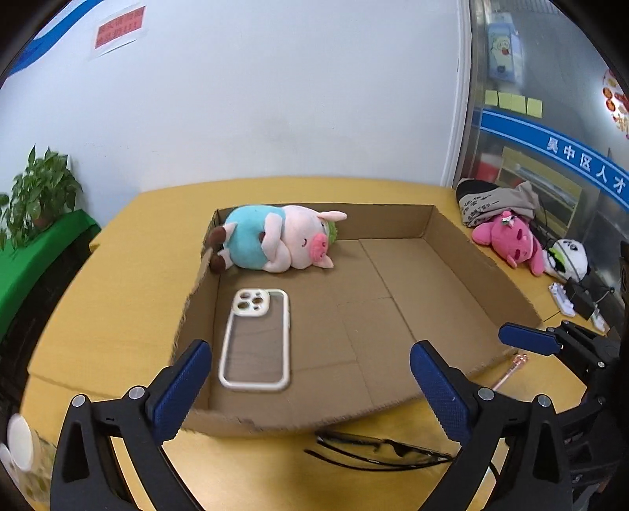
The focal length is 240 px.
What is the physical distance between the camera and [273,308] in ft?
1.049

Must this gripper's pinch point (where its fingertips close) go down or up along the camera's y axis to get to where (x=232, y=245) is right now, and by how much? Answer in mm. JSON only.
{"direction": "up", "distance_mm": 72}

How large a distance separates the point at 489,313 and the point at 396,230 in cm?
26.0

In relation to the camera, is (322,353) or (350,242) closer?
(322,353)

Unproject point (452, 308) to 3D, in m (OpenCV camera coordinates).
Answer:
(0.230, 0.061, 0.342)

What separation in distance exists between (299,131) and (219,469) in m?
0.919

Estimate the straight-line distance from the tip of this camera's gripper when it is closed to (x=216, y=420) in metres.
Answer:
0.093

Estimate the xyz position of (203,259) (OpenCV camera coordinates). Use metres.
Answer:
(-0.138, -0.015, 0.290)

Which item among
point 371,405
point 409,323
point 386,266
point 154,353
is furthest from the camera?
point 386,266

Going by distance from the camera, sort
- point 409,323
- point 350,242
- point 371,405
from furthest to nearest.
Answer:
point 350,242
point 409,323
point 371,405

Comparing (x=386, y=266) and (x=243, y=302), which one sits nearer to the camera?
(x=243, y=302)

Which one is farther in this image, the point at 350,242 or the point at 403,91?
the point at 403,91

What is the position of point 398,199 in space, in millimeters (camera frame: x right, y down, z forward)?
(290, -235, 739)

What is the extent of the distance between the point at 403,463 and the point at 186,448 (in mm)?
218

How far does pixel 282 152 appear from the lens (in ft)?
2.639

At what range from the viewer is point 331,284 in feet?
1.229

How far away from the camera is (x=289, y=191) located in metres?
0.726

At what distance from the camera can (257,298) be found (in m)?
0.323

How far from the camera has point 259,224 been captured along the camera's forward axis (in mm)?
333

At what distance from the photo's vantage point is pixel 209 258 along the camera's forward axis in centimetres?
30.5

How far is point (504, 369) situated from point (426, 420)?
163 mm

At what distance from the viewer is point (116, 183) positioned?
2.284 ft

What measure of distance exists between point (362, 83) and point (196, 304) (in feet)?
2.945

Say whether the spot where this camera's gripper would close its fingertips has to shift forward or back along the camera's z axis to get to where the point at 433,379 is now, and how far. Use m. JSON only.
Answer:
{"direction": "back", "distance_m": 0.047}

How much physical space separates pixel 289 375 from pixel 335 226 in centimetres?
30.2

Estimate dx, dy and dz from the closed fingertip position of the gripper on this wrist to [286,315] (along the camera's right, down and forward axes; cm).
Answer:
(-3.1, 2.2, 17.1)

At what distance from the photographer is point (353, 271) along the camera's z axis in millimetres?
405
